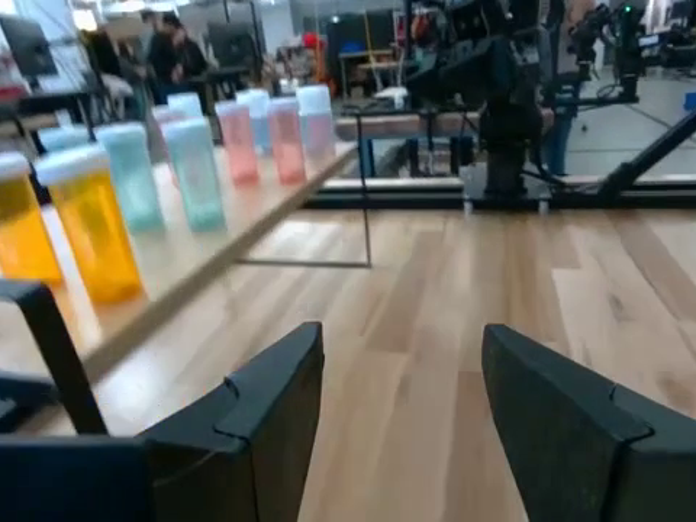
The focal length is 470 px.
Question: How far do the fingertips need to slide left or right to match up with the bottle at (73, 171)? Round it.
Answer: Should be 5 inches to the left.

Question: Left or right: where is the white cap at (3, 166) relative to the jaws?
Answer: Left, as far as I can tell.

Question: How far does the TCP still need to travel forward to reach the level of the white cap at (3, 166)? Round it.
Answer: Around 4 inches to go.

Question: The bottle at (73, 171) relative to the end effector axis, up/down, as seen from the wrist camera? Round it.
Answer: Should be 1 inch up.

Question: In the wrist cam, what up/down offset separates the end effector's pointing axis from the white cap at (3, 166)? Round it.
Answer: Roughly 1 inch up.

